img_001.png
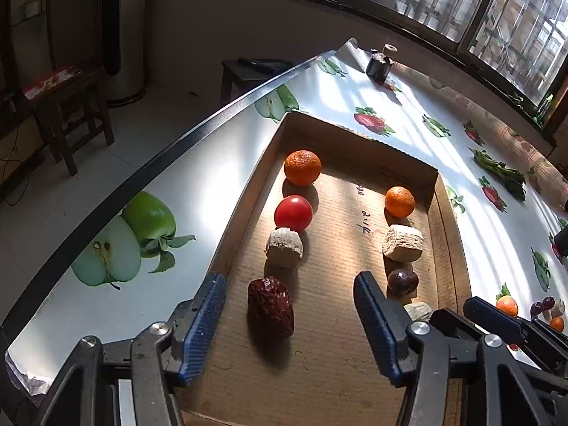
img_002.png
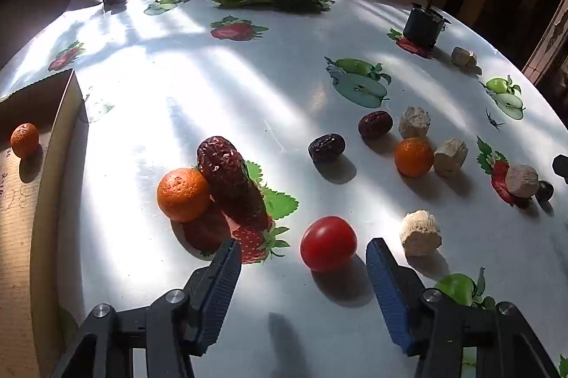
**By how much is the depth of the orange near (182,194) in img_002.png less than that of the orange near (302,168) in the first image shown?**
10.2 centimeters

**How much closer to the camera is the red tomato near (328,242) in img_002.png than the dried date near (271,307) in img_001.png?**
2.3 centimeters

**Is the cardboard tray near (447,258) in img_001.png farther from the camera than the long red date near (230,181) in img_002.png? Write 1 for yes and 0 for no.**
1

